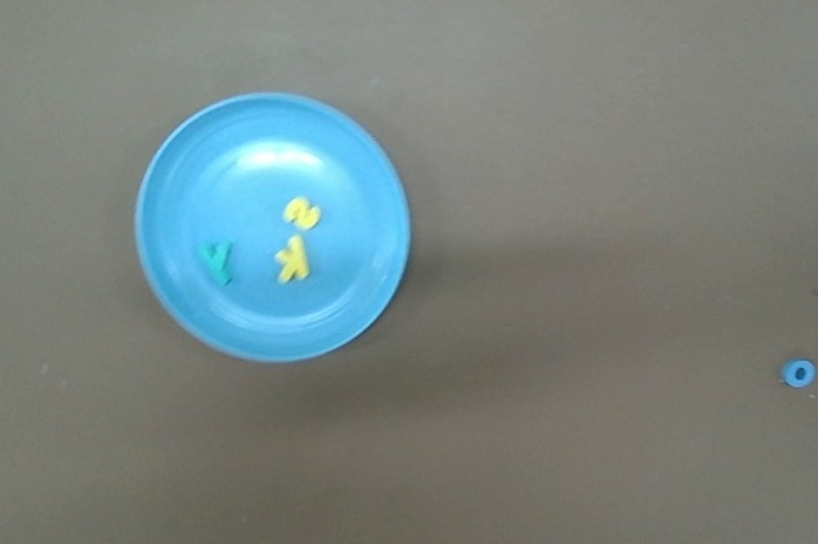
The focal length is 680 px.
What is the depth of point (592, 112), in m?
0.518
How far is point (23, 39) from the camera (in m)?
0.477
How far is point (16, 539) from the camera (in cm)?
56.8
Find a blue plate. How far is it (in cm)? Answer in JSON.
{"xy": [272, 222], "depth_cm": 51.4}
